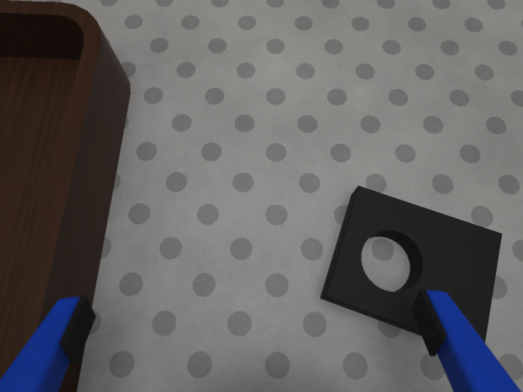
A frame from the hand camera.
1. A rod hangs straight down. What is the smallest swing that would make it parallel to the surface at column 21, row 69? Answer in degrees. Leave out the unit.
90
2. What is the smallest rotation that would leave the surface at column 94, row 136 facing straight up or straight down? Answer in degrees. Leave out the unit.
90
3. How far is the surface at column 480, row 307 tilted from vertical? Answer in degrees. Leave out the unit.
90
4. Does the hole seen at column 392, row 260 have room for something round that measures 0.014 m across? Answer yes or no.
Yes.
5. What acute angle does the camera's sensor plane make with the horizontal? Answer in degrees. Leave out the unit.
18
